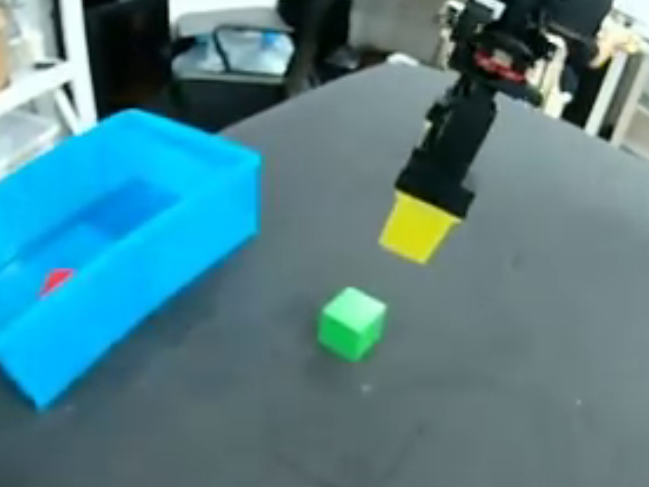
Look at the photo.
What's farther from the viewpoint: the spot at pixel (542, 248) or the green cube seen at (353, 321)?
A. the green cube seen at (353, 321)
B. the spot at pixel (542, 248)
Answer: B. the spot at pixel (542, 248)
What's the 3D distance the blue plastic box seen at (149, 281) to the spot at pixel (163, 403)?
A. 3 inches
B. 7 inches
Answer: A. 3 inches
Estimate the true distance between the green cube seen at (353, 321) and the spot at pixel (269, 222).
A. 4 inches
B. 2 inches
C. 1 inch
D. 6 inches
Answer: D. 6 inches
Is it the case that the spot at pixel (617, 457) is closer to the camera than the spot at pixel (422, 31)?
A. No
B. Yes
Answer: B. Yes
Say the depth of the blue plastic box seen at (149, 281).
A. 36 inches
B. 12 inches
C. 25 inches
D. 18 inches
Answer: B. 12 inches
